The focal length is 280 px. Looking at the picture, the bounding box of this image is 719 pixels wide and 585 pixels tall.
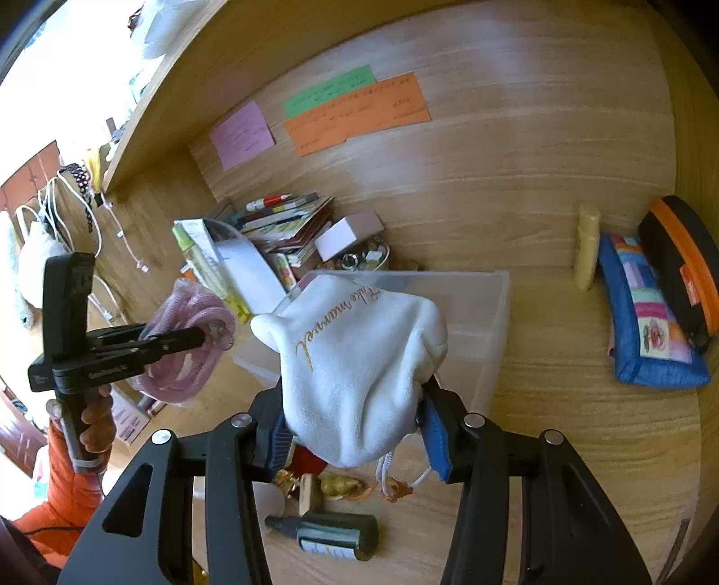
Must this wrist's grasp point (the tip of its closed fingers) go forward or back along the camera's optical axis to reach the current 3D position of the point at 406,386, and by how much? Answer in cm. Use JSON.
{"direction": "back", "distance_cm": 4.1}

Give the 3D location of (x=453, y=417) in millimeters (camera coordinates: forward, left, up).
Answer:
(79, -32, -38)

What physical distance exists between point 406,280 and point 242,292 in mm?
314

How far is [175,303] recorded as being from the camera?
0.205m

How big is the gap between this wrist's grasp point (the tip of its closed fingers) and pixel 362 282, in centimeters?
20.7

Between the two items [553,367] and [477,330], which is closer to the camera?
[553,367]

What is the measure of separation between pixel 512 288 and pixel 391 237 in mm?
190

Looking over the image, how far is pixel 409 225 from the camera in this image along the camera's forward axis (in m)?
0.379

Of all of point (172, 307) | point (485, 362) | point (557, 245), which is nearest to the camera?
point (485, 362)

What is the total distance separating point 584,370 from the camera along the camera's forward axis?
193mm

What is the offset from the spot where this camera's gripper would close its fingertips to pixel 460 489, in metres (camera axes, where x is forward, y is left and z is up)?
(0.042, -0.083, -0.114)

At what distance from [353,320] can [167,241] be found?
1.677 ft

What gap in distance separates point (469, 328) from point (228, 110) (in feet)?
1.616

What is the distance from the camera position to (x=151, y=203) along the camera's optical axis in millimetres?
403

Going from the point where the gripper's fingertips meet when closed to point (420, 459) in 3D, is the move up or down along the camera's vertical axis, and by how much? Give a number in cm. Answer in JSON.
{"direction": "down", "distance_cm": 10.1}

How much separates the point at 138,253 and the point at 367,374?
1.690 feet

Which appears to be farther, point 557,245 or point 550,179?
point 557,245

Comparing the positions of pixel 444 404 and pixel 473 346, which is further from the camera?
pixel 473 346

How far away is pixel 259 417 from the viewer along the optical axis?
80 mm

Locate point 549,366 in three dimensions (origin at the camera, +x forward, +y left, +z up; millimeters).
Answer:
(217, -190, -66)

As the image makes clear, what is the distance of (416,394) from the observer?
0.090m

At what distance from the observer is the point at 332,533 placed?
15.0 centimetres

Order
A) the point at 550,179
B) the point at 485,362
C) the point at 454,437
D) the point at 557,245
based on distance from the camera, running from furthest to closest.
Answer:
the point at 557,245, the point at 550,179, the point at 485,362, the point at 454,437

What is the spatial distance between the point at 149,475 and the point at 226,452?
2.6 cm

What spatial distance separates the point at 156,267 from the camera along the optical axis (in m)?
0.426

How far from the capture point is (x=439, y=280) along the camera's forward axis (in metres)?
0.269

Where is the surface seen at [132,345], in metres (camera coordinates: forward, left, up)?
(0.163, 0.173, -0.036)
